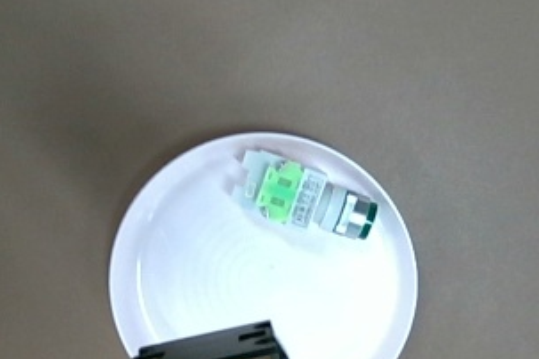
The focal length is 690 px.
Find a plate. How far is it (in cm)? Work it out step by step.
Location: (200, 265)
Edge pixels: (128, 210), (411, 322)
Size in the image = √((411 - 128)² + (322 - 210)²) = 304 px
Actual size ≈ 18.2 cm
Depth = focal length × actual size / size in the image = 690 × 18.2 / 304 = 41.3 cm
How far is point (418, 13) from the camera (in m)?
0.400
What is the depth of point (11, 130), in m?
0.414
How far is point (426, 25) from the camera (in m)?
0.401
